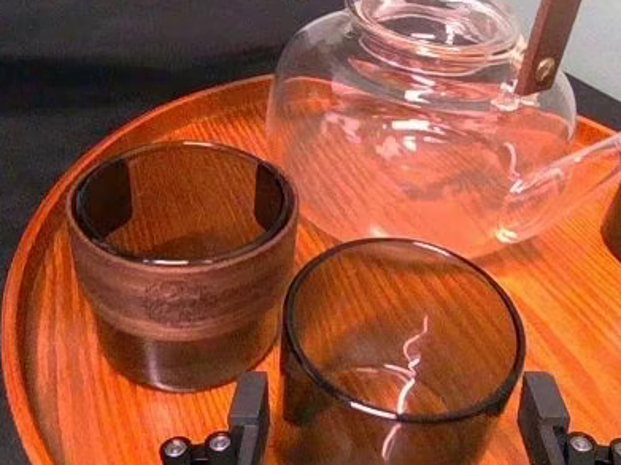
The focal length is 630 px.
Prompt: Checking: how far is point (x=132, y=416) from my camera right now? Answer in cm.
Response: 20.7

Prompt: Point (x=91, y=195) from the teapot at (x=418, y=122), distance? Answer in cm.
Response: 11.9

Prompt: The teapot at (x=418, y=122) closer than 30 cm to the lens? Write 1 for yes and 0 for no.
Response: 1

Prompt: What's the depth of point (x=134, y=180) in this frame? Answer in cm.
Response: 22.9

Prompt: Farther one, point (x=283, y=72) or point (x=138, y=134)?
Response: point (x=138, y=134)

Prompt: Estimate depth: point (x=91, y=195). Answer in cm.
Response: 21.0

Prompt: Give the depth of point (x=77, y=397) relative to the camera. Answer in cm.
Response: 21.1

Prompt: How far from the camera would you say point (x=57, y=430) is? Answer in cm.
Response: 20.1

